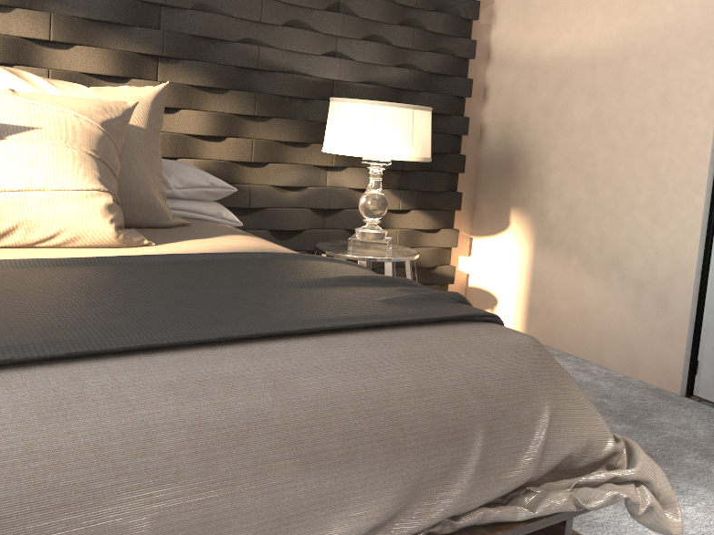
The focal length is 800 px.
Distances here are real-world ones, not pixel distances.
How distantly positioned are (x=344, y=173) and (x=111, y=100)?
152 centimetres

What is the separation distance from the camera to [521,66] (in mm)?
4022

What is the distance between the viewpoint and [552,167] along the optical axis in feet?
12.7

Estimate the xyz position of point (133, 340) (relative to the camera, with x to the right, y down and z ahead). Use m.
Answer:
(-0.37, 0.12, 1.44)

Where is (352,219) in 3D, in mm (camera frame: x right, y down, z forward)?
(-17, -231, 3893)

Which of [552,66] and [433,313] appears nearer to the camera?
[433,313]

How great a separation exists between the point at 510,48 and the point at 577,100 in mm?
574

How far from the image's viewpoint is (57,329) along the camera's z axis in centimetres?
144

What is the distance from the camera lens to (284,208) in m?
3.69

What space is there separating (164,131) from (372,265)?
46.5 inches

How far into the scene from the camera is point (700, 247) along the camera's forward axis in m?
3.17

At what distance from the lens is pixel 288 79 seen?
3572mm

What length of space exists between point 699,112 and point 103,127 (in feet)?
7.38

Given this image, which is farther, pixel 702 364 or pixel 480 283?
pixel 480 283

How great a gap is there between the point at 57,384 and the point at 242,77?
7.90 ft

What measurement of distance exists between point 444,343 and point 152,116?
4.86 feet

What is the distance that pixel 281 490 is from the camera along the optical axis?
1.32m

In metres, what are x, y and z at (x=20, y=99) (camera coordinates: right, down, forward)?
(-0.87, -0.45, 2.25)

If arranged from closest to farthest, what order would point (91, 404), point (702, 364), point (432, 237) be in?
point (91, 404) < point (702, 364) < point (432, 237)

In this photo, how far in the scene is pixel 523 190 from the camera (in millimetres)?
4041

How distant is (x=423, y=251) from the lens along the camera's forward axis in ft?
13.6

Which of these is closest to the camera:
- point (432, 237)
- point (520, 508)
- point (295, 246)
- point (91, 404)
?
point (91, 404)
